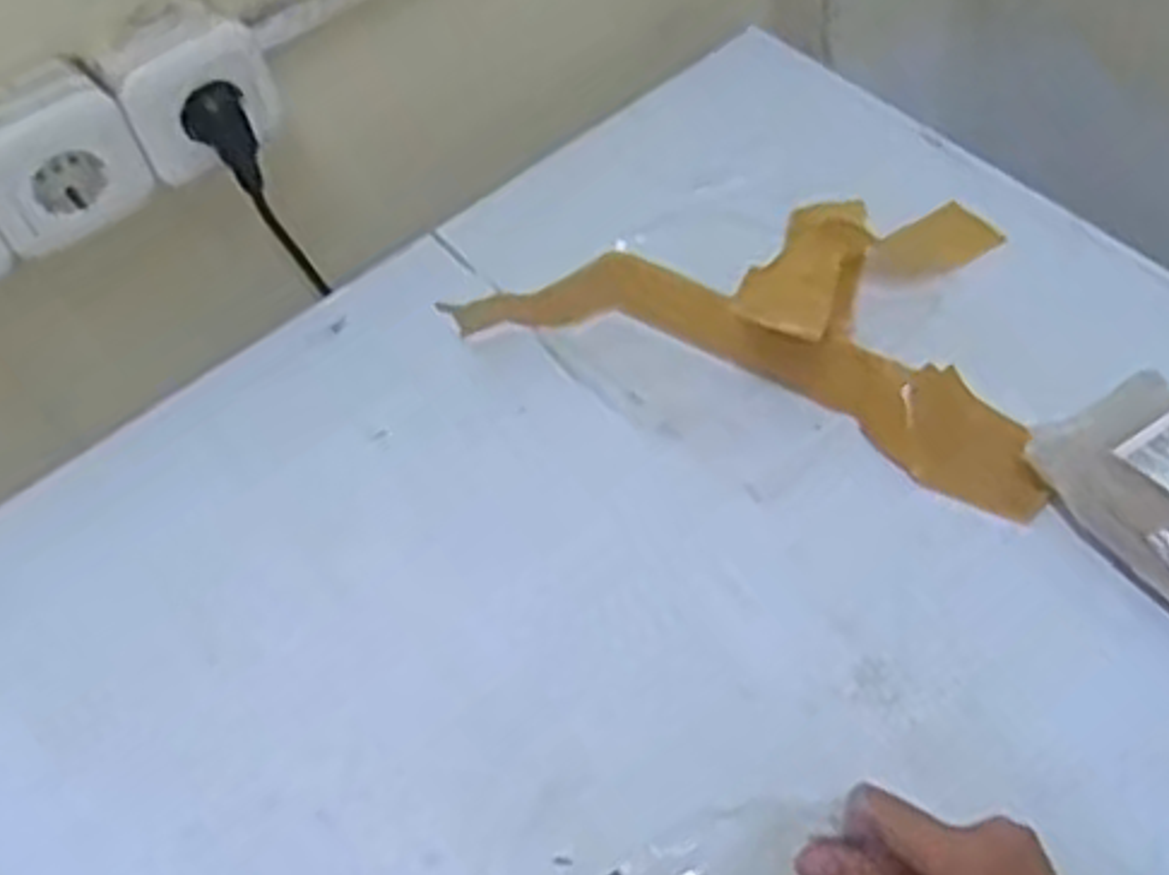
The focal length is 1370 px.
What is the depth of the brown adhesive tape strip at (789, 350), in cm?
78.2
